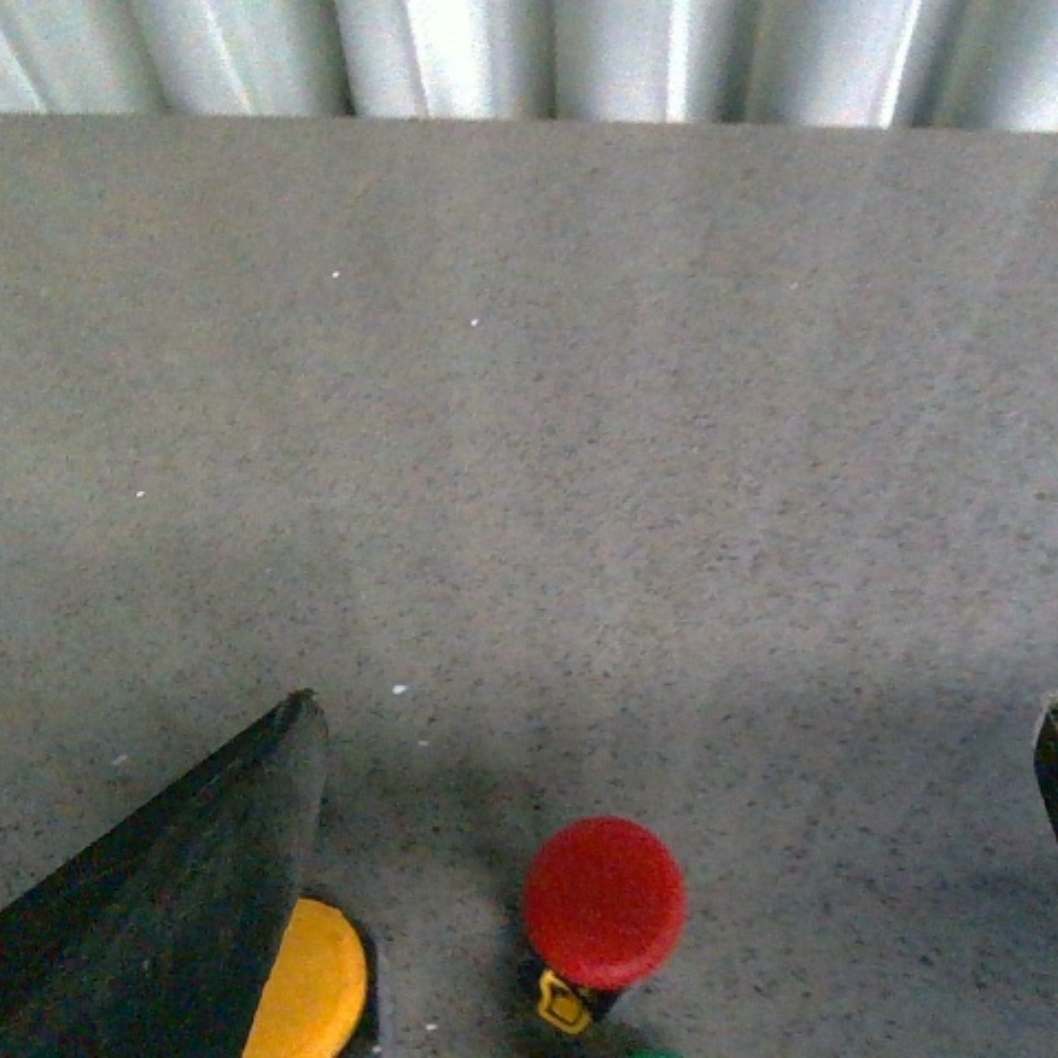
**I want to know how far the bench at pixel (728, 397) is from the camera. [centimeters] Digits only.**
41.3

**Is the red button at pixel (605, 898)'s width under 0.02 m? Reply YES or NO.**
NO.

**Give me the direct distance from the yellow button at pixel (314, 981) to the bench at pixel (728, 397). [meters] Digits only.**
0.302

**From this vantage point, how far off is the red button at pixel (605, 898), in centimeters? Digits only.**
19.8

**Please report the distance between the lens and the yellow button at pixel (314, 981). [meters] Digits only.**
0.191

